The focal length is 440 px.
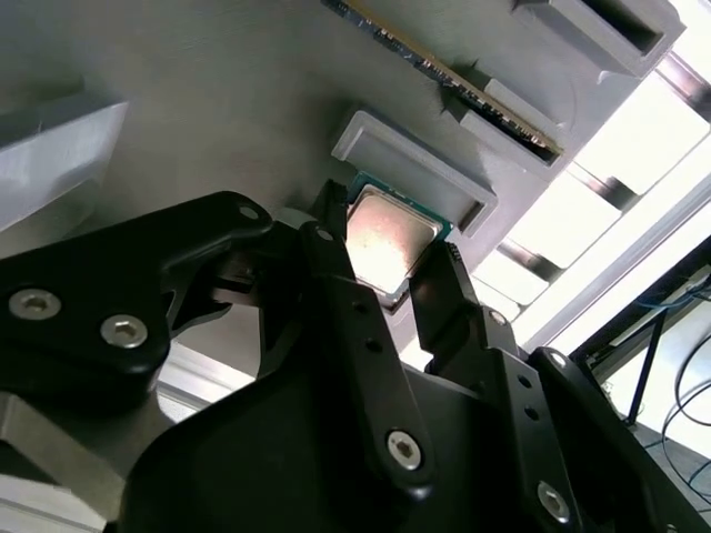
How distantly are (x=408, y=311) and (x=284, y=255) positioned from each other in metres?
0.075

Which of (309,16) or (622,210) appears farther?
(622,210)

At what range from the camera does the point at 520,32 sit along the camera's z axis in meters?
0.134

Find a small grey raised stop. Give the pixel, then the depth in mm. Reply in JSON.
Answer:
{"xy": [411, 167], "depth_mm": 146}

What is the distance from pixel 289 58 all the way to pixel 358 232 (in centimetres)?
6.0

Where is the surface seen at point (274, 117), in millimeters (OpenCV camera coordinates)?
(-27, -50, 149)

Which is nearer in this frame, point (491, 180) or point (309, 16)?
point (309, 16)

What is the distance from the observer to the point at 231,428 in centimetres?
6.2

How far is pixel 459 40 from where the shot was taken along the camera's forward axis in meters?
0.136

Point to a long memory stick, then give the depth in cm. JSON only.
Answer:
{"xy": [444, 72], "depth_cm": 11.6}

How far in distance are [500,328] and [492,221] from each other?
0.200 ft

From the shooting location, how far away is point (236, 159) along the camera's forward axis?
0.515ft

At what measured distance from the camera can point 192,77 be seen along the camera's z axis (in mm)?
143

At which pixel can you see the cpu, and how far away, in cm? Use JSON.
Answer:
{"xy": [388, 235], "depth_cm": 15.1}

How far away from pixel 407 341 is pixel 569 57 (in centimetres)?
12.5

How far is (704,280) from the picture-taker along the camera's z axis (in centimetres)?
83.4

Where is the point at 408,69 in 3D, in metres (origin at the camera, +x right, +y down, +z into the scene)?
(0.017, -0.063, 0.140)

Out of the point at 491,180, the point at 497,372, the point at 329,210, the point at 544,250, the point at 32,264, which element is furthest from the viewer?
the point at 544,250

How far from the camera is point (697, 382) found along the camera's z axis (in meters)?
1.174

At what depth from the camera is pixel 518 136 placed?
12.8cm
